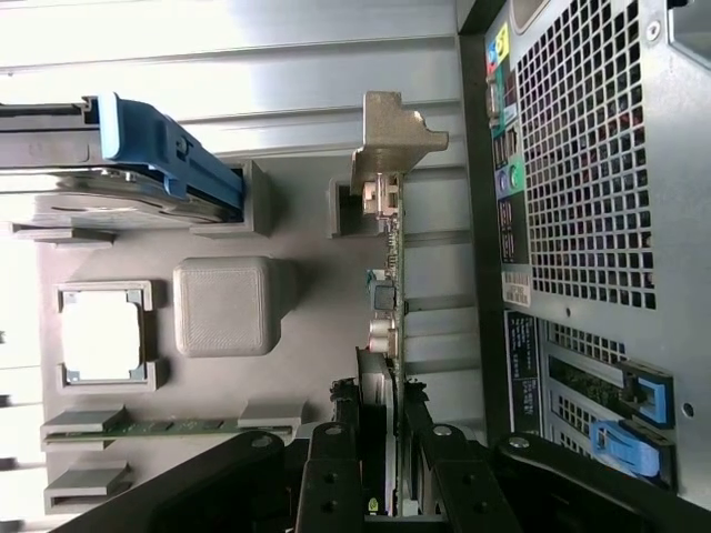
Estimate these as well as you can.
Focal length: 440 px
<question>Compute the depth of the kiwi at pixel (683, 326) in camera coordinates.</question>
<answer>kiwi not visible</answer>
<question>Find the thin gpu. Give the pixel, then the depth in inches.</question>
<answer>(391, 289), 6.2in</answer>
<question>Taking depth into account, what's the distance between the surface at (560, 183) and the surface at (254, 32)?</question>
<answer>about 7.9in</answer>
